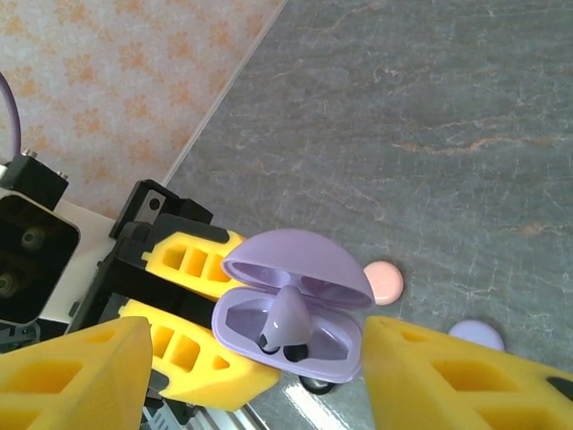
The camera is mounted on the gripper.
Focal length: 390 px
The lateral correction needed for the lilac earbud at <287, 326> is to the right.
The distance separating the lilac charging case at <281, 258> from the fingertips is 3.3 cm.
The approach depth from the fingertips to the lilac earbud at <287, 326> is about 2.5 cm.
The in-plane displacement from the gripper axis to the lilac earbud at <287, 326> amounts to 1.0 cm to the right and 2.3 cm down.
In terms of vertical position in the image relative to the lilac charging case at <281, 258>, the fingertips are further down.
